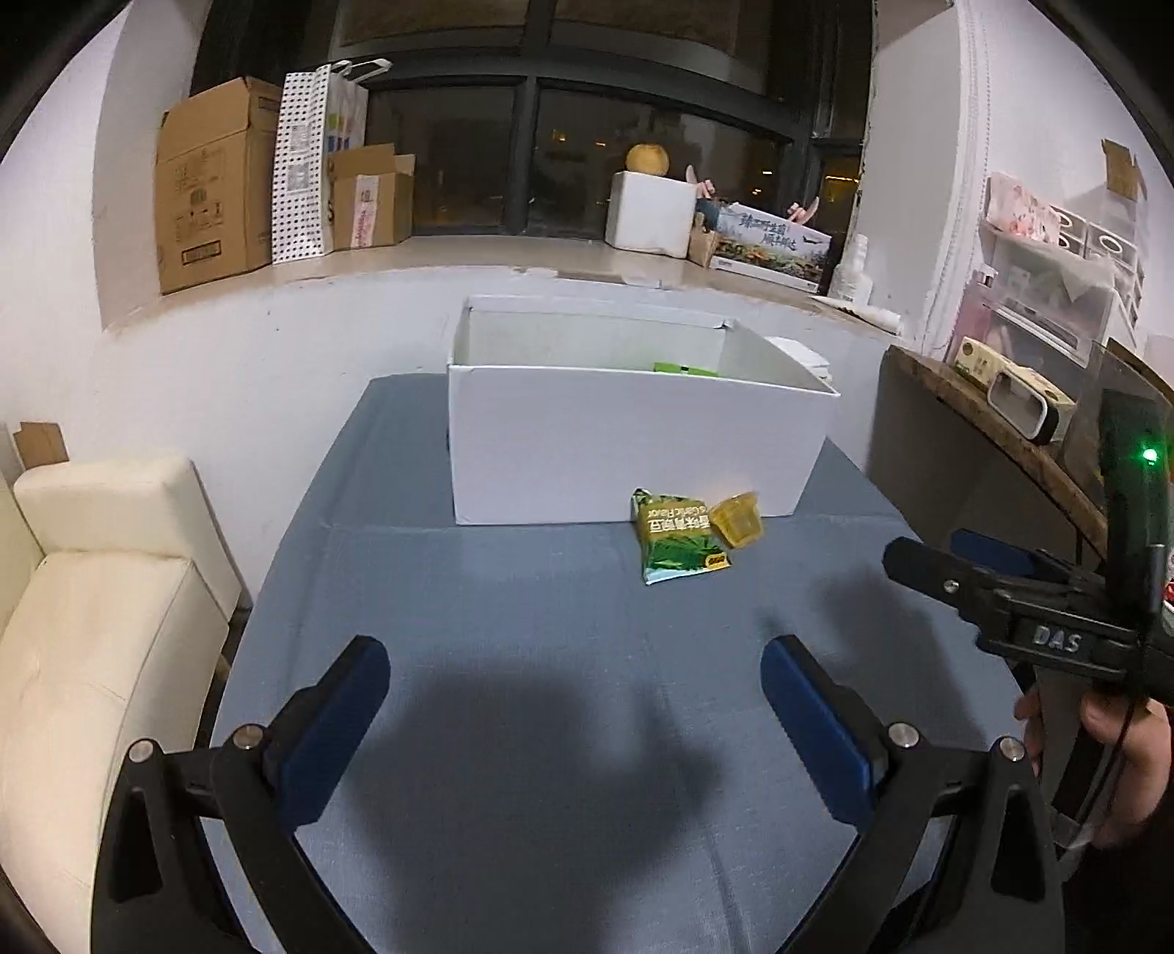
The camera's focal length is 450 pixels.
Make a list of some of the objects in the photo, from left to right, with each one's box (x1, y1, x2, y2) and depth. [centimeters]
1. brown cardboard box: [328, 145, 415, 250], 61.9 cm
2. white foam box: [448, 296, 839, 525], 27.1 cm
3. white foam box: [605, 171, 696, 258], 79.1 cm
4. orange round fruit: [625, 143, 669, 176], 74.5 cm
5. green snack packet: [632, 489, 730, 585], 30.4 cm
6. white plastic bottle: [828, 233, 872, 305], 74.6 cm

